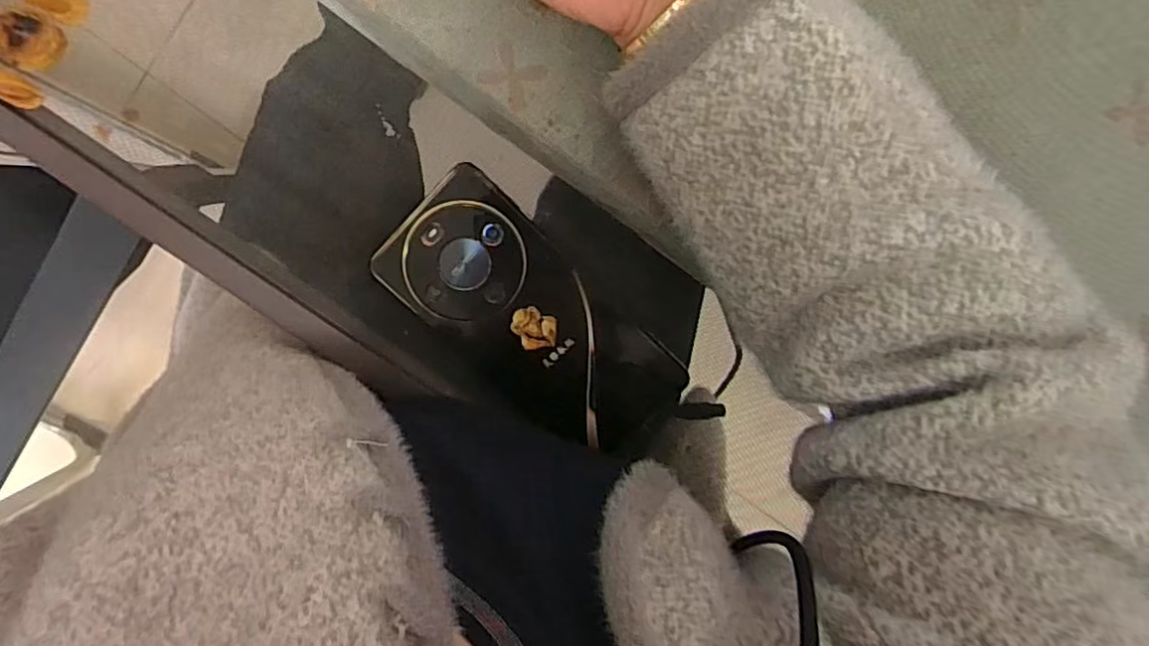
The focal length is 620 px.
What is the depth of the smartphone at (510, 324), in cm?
32.1
